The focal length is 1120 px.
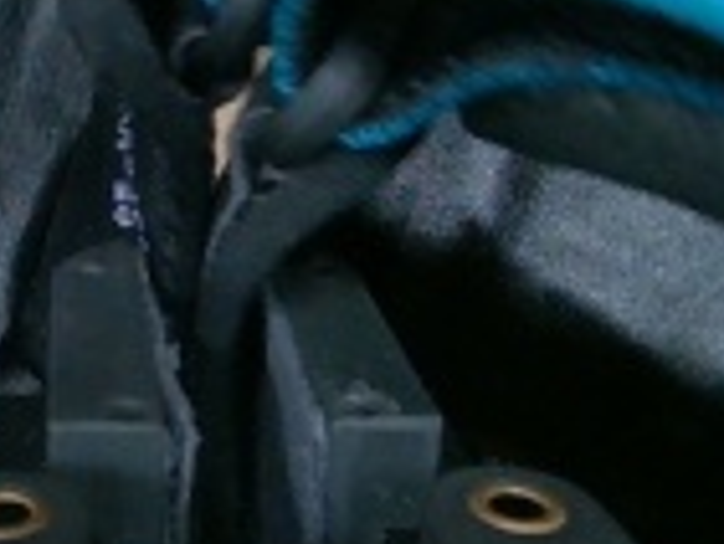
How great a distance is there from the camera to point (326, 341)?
84 millimetres

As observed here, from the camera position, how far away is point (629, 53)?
0.080 metres

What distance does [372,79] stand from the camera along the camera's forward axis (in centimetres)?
8.5

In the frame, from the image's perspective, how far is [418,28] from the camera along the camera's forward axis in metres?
0.085

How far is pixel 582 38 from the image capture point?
81 mm

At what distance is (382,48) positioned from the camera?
0.278ft

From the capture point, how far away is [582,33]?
81 mm

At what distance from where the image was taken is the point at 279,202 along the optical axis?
0.089 m

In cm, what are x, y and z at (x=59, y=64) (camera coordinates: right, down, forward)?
(-3.1, -2.2, 11.2)

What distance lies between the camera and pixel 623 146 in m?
0.081
